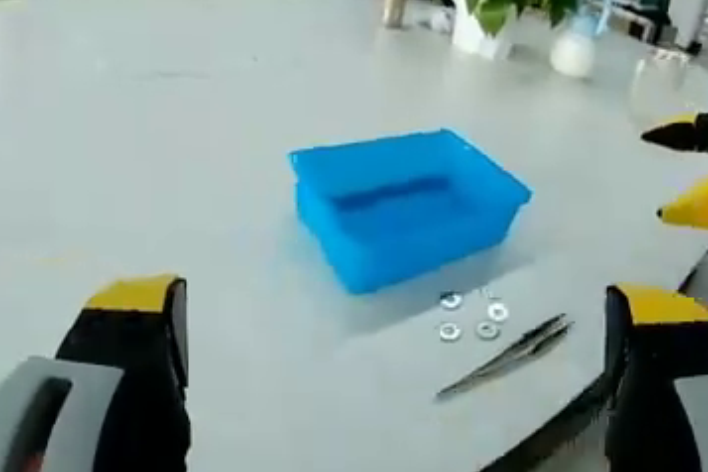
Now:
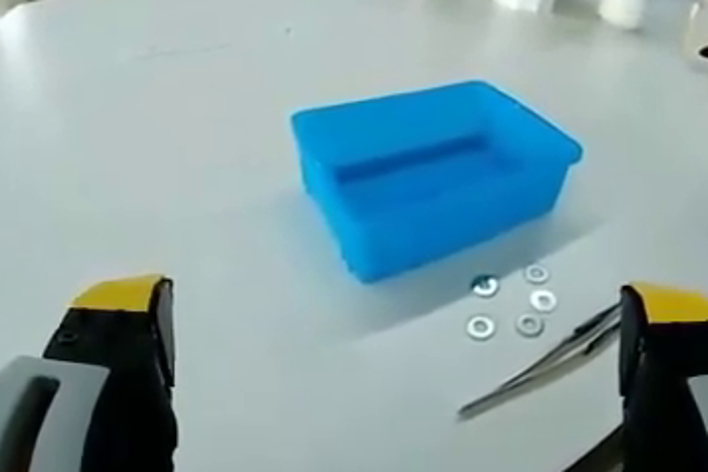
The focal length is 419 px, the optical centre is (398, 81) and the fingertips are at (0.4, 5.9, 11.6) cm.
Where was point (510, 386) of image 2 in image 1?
[474, 376]
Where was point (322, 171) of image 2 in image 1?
[318, 201]
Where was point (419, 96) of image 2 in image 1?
[398, 140]
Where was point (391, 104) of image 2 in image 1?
[375, 147]
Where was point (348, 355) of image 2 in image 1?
[337, 352]
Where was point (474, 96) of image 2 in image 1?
[443, 143]
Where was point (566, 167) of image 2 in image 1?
[516, 207]
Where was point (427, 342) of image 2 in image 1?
[404, 342]
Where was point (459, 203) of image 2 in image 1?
[434, 233]
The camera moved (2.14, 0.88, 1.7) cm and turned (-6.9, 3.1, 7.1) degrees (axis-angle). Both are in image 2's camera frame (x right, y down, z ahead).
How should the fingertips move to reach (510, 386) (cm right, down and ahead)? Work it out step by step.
Same point in image 1: (474, 376)
Lens distortion: too large to triangulate
Depth by eye ~ 16.3 cm
Right of the camera ~ 5.6 cm
Down from the camera ~ 15.2 cm
Offset = (right, down, depth) - fingertips = (5.6, 15.2, 16.3) - (0.4, 5.9, 11.6) = (5.2, 9.3, 4.7) cm
Between the fingers? no
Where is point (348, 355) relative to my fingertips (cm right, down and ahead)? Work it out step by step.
Same point in image 1: (337, 352)
Lens distortion: too large to triangulate
Depth by eye ~ 17.9 cm
Right of the camera ~ -2.6 cm
Down from the camera ~ 14.0 cm
Offset = (right, down, depth) - fingertips = (-2.6, 14.0, 17.9) - (0.4, 5.9, 11.6) = (-3.0, 8.1, 6.3) cm
Between the fingers? no
